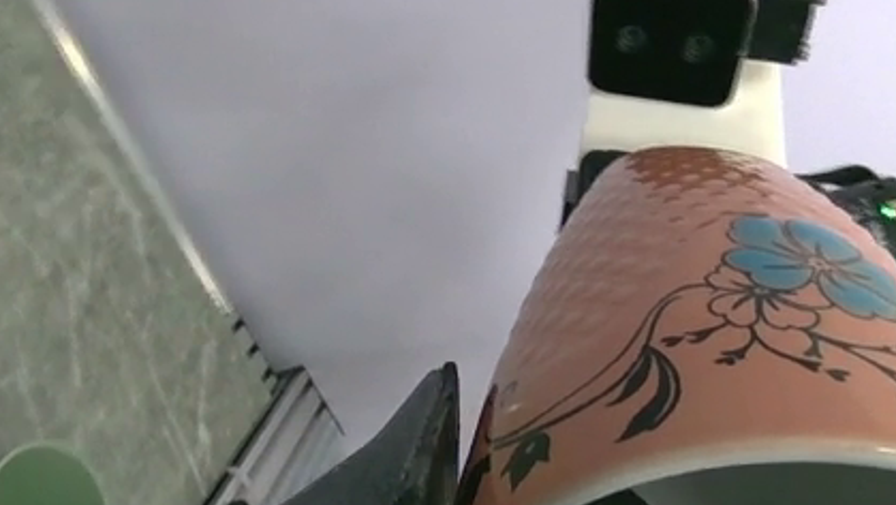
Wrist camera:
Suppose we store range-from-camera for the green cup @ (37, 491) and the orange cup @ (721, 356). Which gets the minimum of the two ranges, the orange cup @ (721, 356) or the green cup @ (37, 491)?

the orange cup

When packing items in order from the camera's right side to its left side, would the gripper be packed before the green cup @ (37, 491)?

yes

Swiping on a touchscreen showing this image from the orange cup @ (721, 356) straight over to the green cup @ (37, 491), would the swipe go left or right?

left

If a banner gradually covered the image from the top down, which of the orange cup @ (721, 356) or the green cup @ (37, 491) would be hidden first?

the orange cup

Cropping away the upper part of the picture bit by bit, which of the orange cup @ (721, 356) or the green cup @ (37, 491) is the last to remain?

the green cup

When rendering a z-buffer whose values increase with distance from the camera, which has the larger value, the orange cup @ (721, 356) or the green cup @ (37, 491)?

the green cup

